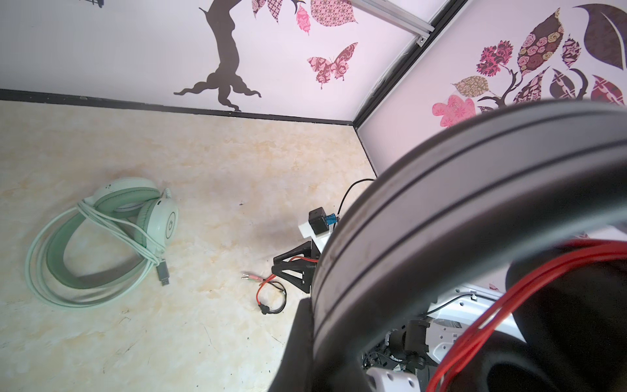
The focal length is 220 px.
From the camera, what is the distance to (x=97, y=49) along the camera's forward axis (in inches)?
19.04

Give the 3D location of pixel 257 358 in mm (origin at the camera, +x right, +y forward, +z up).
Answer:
(-126, 464, -340)

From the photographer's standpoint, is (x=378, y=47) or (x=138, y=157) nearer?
(x=138, y=157)

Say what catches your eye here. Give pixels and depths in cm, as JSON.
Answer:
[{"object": "mint-green headset", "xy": [162, 224], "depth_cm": 41.1}]

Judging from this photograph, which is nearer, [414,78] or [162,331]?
[162,331]

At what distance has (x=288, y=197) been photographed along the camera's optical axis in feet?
2.224

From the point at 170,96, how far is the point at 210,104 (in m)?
0.105

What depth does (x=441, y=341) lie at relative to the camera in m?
0.468

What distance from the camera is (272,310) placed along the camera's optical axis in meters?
0.516

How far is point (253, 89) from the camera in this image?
0.725m

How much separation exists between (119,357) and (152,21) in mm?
621

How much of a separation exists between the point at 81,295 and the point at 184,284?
0.156m

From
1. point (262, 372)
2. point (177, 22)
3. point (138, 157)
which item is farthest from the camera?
point (138, 157)

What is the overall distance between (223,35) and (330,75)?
0.377m

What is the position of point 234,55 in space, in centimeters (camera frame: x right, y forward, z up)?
(-22.9, 61.2, 34.1)

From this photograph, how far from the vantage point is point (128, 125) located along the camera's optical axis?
55.2 centimetres

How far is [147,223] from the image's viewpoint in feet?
1.306

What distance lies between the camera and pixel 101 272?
41.1cm
